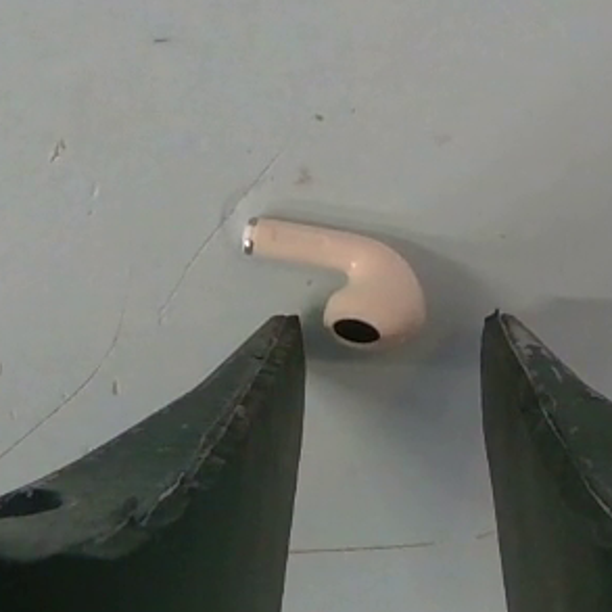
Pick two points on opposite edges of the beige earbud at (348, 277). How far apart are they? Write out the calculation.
Real span ~ 2.7 cm
Endpoints: (289, 222), (410, 335)
Span in pixels = sqrt((410 - 289)**2 + (335 - 222)**2) = 166 px
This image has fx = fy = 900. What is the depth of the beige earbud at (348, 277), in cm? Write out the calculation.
Depth = focal length * real span / span in pixels = 900 * 2.7 / 166 = 14.6 cm
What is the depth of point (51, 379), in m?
0.150
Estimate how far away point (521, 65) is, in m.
0.143
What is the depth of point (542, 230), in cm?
15.1
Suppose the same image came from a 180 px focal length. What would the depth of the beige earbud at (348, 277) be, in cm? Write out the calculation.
Depth = focal length * real span / span in pixels = 180 * 2.7 / 166 = 2.9 cm
